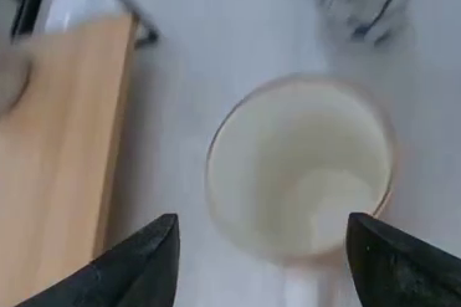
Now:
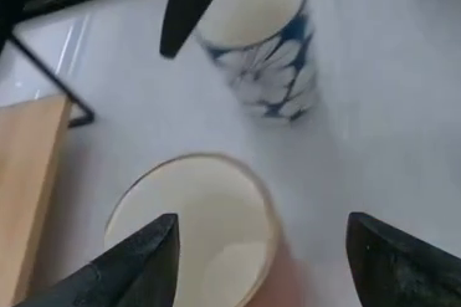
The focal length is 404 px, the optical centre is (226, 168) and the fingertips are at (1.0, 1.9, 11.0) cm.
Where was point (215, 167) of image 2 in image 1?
[325, 92]
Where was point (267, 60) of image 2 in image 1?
out of view
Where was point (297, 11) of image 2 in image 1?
out of view
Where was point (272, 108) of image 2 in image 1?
[360, 30]
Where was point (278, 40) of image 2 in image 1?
out of view
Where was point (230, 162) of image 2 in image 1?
[343, 87]
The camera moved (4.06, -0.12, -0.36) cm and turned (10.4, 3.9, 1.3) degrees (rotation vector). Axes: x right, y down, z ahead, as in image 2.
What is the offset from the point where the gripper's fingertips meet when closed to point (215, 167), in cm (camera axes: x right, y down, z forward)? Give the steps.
Same point in image 1: (325, 92)
Lens distortion: small
Corrected for the turn = (325, 92) rotated by (-10.4, -3.9, -1.3) degrees = (294, 165)
Shift in x = 294 - 215 = 79 px
Pixels from centre = 294 - 226 = 68 px
Depth = (focal length * move right - pixels from centre * move ahead) / shift = (404 * 4.06 - 68 * (-0.36)) / 79 = (1640.24 - (-24.48)) / 79 = 1664.72 / 79 = 21.1 cm
Right of the camera = (x - centre x) * depth / focal length = (215 - 226) * 21.1 / 404 = -0.6 cm
Down from the camera = (y - centre y) * depth / focal length = (167 - 168) * 21.1 / 404 = -0.1 cm
Offset = (right, down, depth) - fingertips = (-0.6, -0.1, 21.1) - (1.0, 1.9, 11.0) = (-1.6, -2.0, 10.1) cm
Between the fingers? no
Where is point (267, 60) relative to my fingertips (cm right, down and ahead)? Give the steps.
Same point in image 1: out of view, so can't triangulate
Depth by eye ~ 27.4 cm
Right of the camera = (x - centre x) * depth / focal length = (267 - 226) * 27.4 / 404 = 2.8 cm
Down from the camera = (y - centre y) * depth / focal length = (60 - 168) * 27.4 / 404 = -7.3 cm
Offset = (right, down, depth) - fingertips = (2.8, -7.3, 27.4) - (1.0, 1.9, 11.0) = (1.8, -9.2, 16.4) cm
Between the fingers? no
